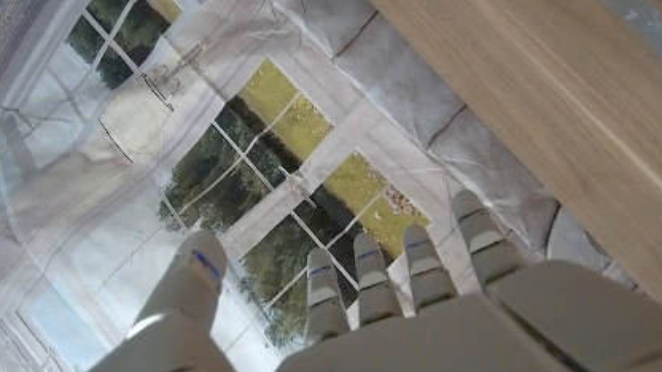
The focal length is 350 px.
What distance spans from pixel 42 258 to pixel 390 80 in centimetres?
59.8

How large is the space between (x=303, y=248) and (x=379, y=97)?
230mm

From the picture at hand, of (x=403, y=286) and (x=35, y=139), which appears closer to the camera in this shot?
(x=403, y=286)

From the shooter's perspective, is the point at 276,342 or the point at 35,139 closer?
the point at 276,342

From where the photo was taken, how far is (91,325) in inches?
20.19

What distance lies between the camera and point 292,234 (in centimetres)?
49.4

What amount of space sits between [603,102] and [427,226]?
226 millimetres

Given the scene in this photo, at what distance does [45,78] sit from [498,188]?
2.736 ft

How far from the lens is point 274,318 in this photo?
0.452 meters

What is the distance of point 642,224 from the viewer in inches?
13.82

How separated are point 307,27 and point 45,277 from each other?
548 millimetres

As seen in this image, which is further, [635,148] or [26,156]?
[26,156]

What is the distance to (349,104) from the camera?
540 millimetres

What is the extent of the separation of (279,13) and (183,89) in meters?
0.191

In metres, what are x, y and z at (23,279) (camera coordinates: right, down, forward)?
(-0.497, 0.139, 0.557)

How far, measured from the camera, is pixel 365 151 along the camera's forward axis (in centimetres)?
52.1

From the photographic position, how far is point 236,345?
453mm

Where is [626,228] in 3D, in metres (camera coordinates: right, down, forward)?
(0.317, 0.043, 0.378)

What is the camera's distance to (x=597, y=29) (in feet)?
0.847

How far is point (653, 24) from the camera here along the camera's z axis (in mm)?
224

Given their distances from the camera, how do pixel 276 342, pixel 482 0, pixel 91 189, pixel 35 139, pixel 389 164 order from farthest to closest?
1. pixel 35 139
2. pixel 91 189
3. pixel 389 164
4. pixel 276 342
5. pixel 482 0

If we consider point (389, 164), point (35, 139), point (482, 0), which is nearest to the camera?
point (482, 0)

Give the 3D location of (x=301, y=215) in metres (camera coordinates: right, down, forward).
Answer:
(-0.042, 0.040, 0.503)
